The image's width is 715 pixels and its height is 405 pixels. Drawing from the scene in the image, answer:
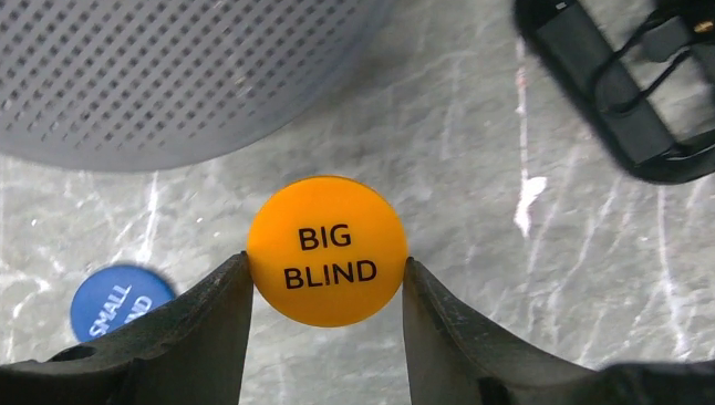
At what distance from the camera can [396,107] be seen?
23.0 centimetres

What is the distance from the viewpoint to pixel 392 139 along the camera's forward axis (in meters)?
0.23

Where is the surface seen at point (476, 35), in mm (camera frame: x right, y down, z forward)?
(56, -79, 228)

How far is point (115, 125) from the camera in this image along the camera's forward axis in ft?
0.50

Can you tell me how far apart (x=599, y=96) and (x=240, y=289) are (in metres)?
0.19

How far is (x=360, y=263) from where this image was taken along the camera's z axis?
13.9 centimetres

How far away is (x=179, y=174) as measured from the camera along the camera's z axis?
0.22 m

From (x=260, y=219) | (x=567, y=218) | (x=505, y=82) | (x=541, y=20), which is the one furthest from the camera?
(x=567, y=218)

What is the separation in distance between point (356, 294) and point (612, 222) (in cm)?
18.6

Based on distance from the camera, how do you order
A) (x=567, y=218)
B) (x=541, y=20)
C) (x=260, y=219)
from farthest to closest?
(x=567, y=218), (x=541, y=20), (x=260, y=219)

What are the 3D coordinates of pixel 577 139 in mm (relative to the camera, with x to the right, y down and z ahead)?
(114, -32, 249)

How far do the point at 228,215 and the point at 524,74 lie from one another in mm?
160

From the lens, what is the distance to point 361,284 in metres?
0.14

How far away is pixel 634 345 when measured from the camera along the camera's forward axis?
28.5 cm

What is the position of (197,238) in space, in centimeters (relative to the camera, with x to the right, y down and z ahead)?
(-7.8, 1.8, 23.0)

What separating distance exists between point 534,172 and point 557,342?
0.10 metres

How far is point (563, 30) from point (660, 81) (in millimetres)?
52

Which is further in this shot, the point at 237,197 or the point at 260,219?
the point at 237,197

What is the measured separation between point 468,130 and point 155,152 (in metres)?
0.15

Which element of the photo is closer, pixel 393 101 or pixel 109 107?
pixel 109 107

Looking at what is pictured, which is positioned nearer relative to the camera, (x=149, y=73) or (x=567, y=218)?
(x=149, y=73)

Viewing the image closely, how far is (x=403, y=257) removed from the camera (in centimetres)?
14.0

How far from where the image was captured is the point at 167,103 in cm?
15.2
